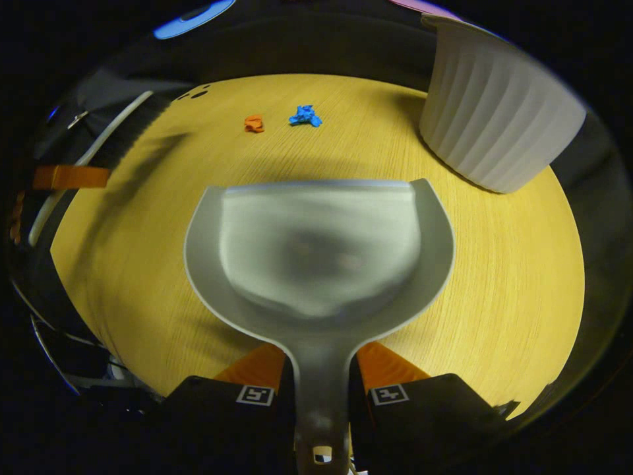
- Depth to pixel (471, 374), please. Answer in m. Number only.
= 0.114
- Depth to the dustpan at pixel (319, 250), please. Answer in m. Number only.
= 0.160
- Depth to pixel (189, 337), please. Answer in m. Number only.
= 0.147
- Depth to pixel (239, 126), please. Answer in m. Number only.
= 0.262
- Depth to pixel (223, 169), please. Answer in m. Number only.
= 0.225
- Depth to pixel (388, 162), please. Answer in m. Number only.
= 0.216
